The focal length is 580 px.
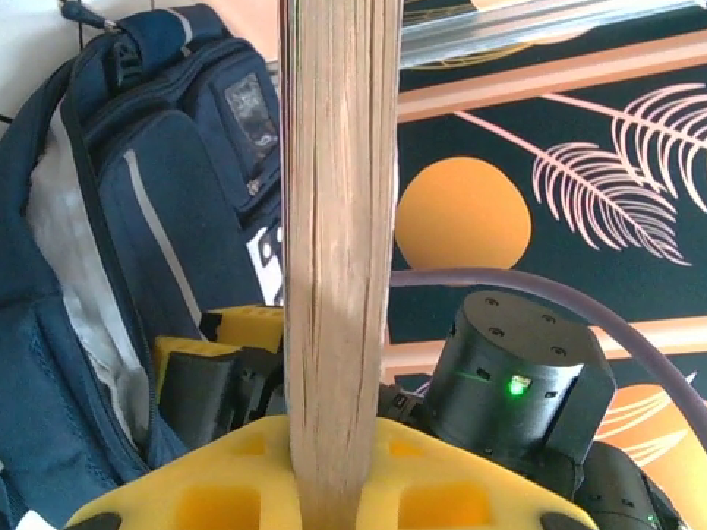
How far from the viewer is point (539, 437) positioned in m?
0.26

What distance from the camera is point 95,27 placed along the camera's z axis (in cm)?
39.7

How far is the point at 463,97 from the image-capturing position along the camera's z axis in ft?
2.64

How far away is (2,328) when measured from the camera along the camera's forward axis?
246 mm

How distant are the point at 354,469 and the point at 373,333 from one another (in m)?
0.02

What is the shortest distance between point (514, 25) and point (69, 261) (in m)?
0.69

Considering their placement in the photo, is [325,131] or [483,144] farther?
[483,144]

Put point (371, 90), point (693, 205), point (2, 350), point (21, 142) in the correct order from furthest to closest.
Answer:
point (693, 205) > point (21, 142) > point (2, 350) > point (371, 90)

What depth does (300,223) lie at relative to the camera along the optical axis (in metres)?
0.07

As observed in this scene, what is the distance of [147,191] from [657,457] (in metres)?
0.66

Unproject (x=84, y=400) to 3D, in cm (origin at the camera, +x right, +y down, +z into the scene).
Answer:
(-12.3, 6.2, 25.8)

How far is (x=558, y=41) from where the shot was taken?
77.5 centimetres

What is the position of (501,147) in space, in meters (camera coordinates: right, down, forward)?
(0.199, -0.160, 0.792)

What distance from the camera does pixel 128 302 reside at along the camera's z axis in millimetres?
271

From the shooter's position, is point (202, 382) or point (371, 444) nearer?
point (371, 444)

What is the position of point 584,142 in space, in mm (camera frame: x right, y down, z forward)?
(300, -159, 767)

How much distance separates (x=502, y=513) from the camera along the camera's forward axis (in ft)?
0.23

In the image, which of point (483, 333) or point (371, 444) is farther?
point (483, 333)

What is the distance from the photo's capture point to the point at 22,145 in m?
0.28

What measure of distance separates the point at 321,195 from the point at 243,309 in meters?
0.32

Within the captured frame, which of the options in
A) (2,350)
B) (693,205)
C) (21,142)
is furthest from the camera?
(693,205)

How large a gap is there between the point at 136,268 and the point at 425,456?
0.28 metres

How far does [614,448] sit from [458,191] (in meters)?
0.52
